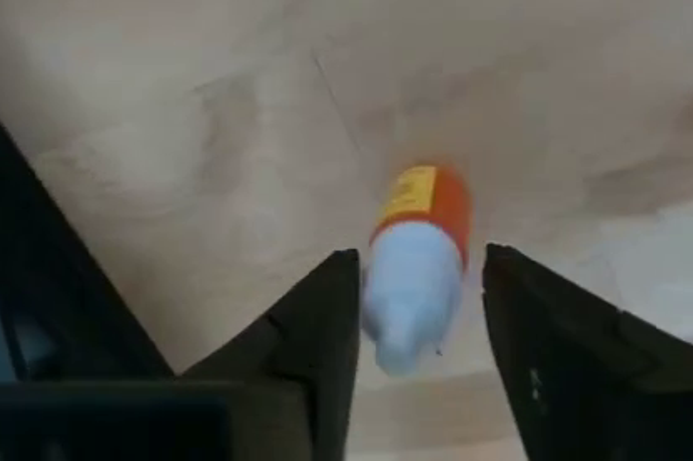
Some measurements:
From the viewpoint of this photo, the orange food-coloring bottle seen at column 419, row 244 is ten centimetres away.
